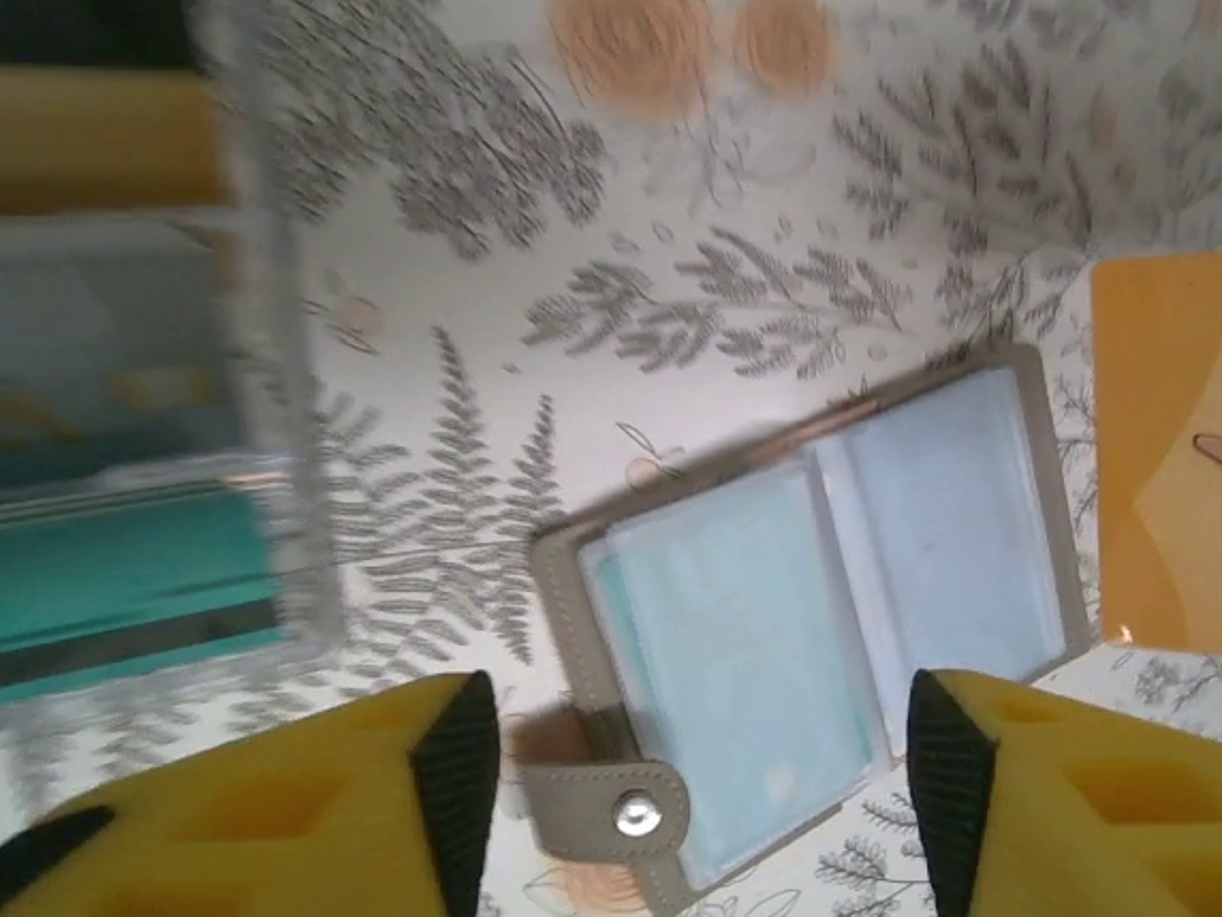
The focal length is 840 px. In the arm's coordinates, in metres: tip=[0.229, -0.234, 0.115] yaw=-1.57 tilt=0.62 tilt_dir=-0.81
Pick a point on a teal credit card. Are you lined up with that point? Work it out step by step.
Teal credit card: pixel (116, 584)
Going straight down, the gripper lands at: (487, 547)
Gap right in the picture: about -0.065 m
Gap up in the picture: about 0.007 m, ignoring height (the point only appears below the landing spot because of the viewpoint)
Picture right, in the arm's axes = (cos(yaw), sin(yaw)) = (cos(-1.57), sin(-1.57)) = (0.001, -1.000)
Picture up, in the arm's axes = (-sin(yaw), cos(yaw)) = (1.000, 0.001)
Move = gap right * picture right + gap up * picture up = -0.065 * (0.001, -1.000) + 0.007 * (1.000, 0.001) = (0.007, 0.065) m
New position = tip + move = (0.229, -0.234) + (0.007, 0.065) = (0.236, -0.169) m
Distance to move = sqrt(0.007^2 + 0.065^2) = 0.065 m
Lined up (within 0.02 m)? 0.065 >= 0.02, so no
